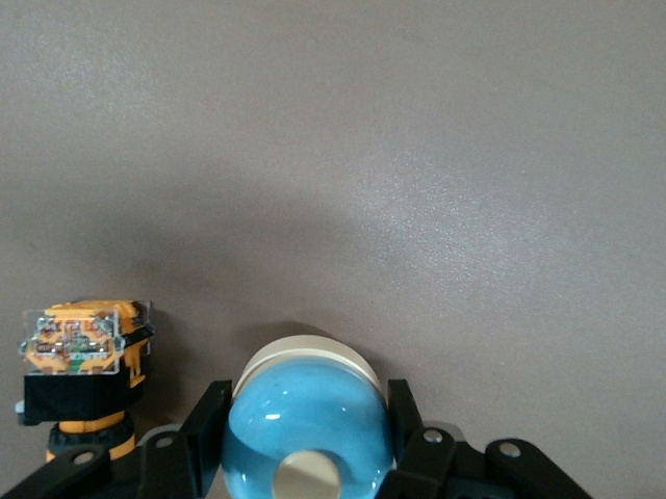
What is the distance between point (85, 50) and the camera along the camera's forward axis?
0.162 m

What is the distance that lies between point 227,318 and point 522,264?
128 millimetres

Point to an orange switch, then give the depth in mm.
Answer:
(83,370), 140 mm

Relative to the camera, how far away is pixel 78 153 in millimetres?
164

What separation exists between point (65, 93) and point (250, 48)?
7.8 centimetres

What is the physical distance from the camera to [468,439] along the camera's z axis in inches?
6.94

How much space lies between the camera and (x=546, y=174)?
6.70 inches

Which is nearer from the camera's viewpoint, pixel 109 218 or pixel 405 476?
pixel 405 476

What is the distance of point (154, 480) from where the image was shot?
9.0cm

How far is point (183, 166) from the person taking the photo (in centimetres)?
16.6

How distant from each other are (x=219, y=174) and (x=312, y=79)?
5.5 centimetres

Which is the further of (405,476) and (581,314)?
(581,314)

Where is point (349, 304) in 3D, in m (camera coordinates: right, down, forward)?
(0.006, 0.022, 0.171)

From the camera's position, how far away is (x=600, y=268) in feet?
0.568

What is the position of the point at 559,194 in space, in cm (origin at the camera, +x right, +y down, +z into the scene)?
(9.6, -2.4, 17.1)

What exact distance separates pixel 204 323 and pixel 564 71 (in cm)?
18.5

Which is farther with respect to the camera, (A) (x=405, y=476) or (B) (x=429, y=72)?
(B) (x=429, y=72)

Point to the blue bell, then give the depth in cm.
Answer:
[309, 426], 12.4 cm

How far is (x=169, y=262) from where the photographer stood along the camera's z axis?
0.550 ft
